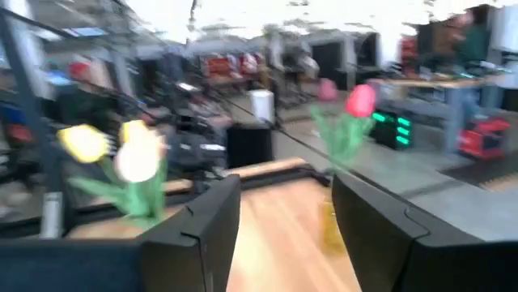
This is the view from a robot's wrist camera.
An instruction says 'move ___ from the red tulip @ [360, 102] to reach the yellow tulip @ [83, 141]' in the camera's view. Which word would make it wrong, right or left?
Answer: Right
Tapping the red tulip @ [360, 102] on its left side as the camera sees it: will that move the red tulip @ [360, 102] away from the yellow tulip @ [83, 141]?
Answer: Yes
